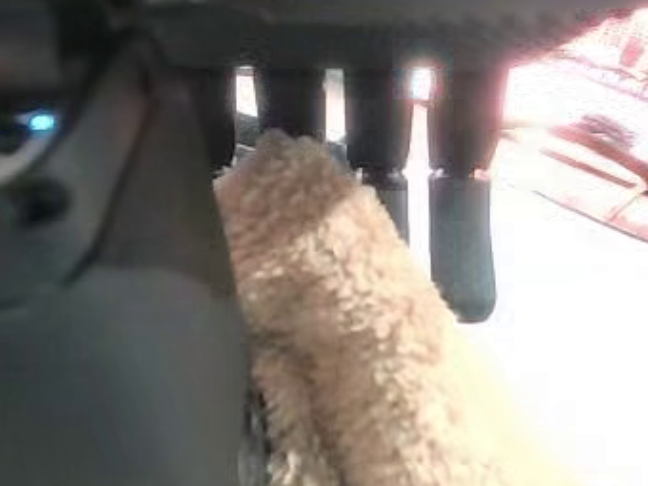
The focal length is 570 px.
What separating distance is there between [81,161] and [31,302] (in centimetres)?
1.2

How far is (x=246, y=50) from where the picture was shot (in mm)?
80

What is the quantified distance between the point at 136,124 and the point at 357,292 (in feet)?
0.127

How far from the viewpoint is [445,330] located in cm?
8.2

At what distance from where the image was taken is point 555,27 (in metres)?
0.066

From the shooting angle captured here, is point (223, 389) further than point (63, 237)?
Yes

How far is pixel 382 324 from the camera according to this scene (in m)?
0.078

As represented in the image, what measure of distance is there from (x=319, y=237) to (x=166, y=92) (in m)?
0.031

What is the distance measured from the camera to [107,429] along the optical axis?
0.183 ft

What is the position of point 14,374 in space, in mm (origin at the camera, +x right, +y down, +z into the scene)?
(-26, 11, 50)

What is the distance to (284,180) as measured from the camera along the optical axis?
3.23 inches

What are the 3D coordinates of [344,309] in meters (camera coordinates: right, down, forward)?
(0.003, 0.009, 0.078)

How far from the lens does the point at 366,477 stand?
0.257 feet

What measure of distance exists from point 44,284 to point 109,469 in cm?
2.2

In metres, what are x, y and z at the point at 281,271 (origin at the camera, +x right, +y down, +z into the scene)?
(-0.006, 0.004, 0.078)

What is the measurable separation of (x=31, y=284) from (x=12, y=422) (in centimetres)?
1.5

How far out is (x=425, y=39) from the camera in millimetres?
76

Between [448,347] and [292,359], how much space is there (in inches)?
0.87

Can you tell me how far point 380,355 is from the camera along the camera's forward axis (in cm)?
7.8
